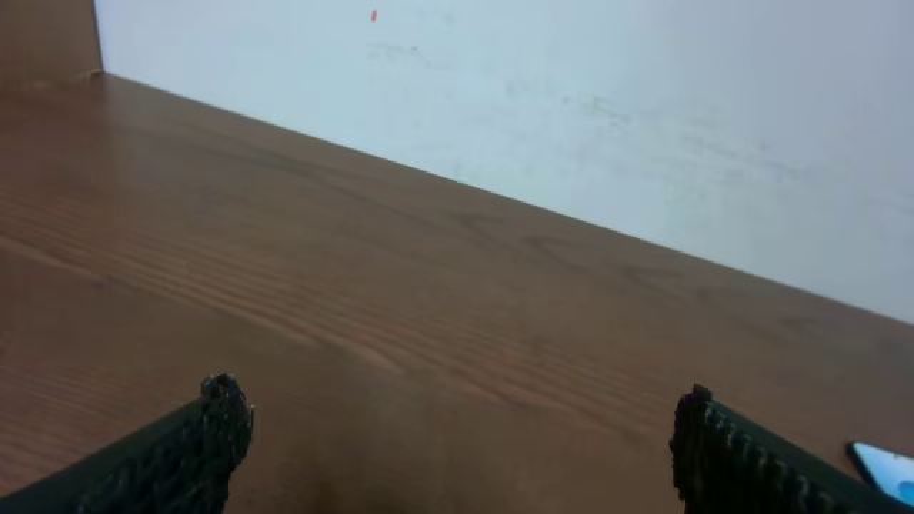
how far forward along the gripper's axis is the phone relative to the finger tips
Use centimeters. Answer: 18.2
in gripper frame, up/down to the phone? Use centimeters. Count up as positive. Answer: -23.3
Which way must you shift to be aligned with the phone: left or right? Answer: right
